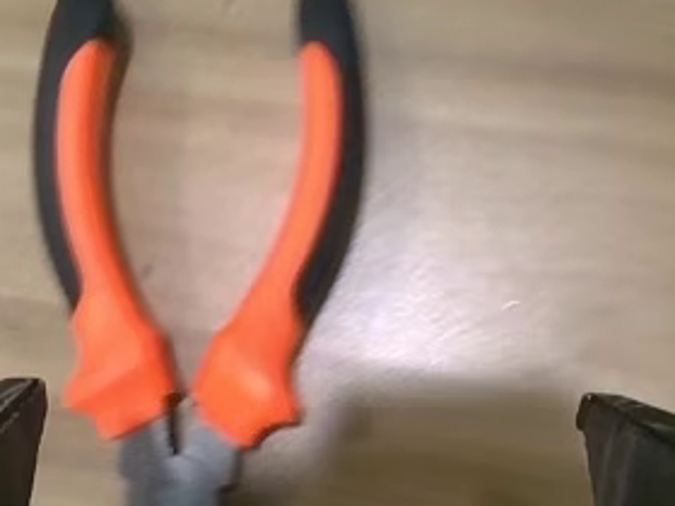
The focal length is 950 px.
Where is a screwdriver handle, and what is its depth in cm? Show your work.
Pixel: (242, 391)
Edge pixels: (238, 443), (351, 12)
Size in pixels = sqrt((351 - 238)**2 + (443 - 12)**2) = 446 px
Actual size ~ 8.7 cm
Distance from the camera = focal length * actual size / size in pixels = 950 * 8.7 / 446 = 18.5 cm
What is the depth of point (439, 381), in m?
0.184
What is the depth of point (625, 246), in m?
0.179
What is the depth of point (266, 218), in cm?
19.3
